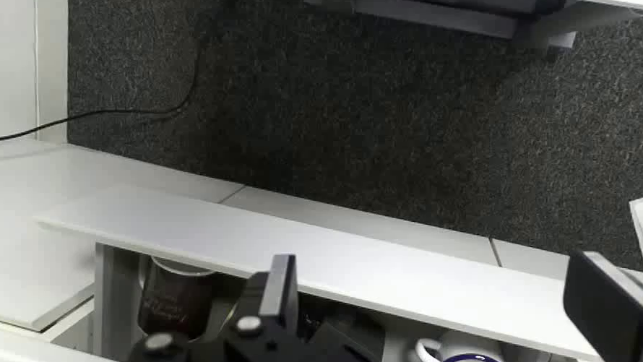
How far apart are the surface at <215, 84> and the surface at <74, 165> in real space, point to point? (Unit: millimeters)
Looks like 401 mm.
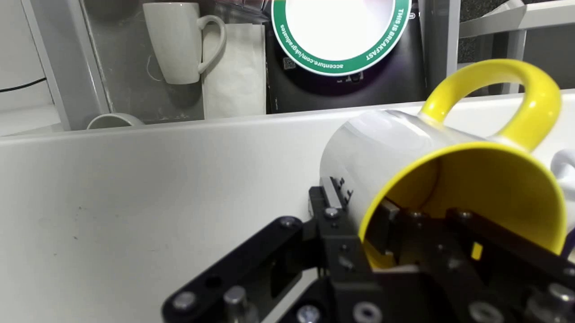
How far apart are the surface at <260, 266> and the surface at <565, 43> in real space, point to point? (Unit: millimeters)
Looks like 472 mm.
